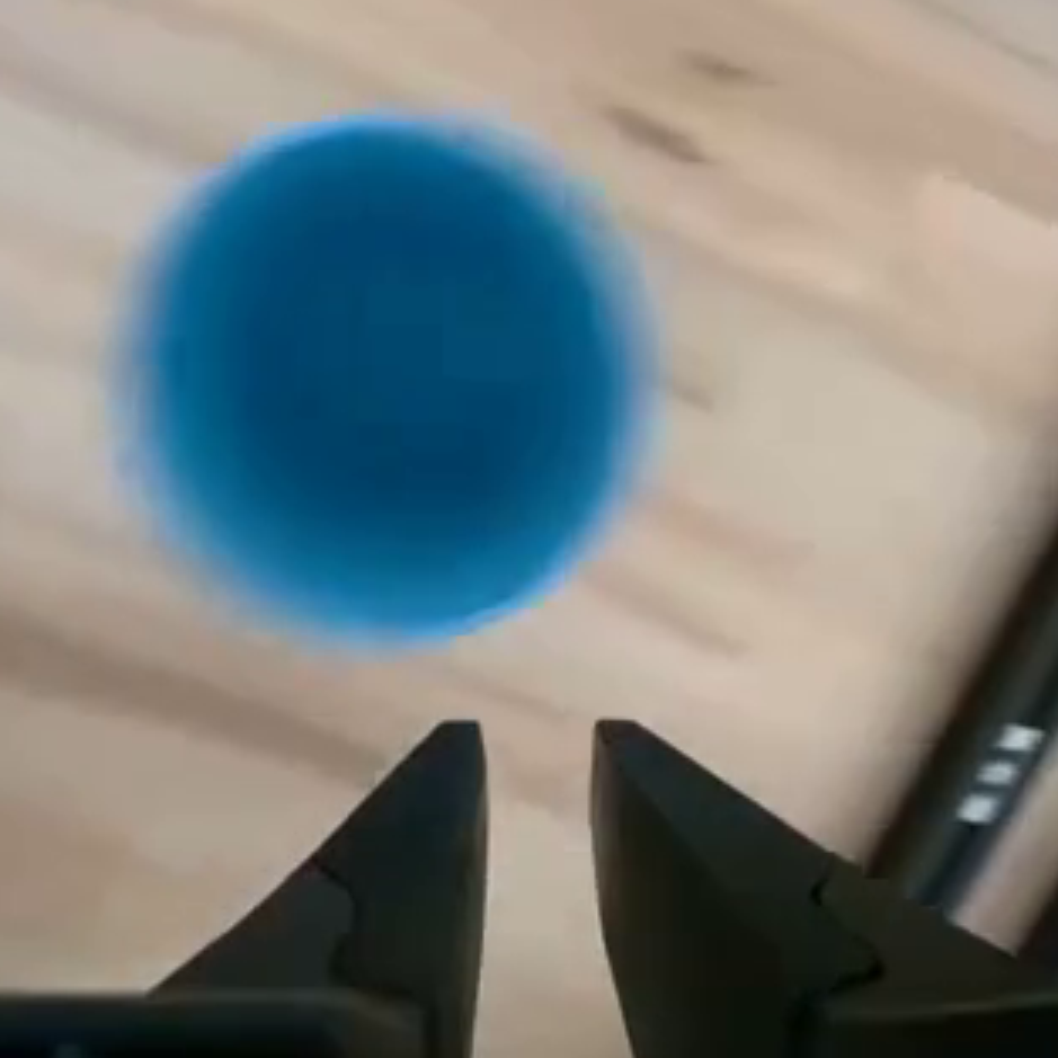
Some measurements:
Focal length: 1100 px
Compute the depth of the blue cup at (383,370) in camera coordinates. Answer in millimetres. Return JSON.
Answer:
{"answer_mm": 189}
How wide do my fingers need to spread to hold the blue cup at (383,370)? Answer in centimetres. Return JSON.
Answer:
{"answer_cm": 8.0}
